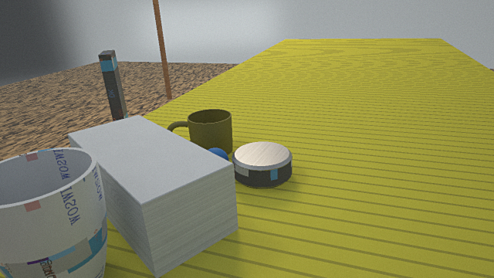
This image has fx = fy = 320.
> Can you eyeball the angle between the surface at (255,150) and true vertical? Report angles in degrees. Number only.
90
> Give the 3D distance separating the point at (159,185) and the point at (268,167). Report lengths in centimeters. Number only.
17
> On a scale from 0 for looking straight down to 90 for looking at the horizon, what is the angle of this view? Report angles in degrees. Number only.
66
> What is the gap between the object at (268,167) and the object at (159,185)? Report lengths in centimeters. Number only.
6
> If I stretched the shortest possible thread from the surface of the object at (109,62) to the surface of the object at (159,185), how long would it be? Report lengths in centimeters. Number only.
12
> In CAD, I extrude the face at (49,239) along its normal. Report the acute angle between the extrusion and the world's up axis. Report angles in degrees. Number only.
85
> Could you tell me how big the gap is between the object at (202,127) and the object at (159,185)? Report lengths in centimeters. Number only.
4
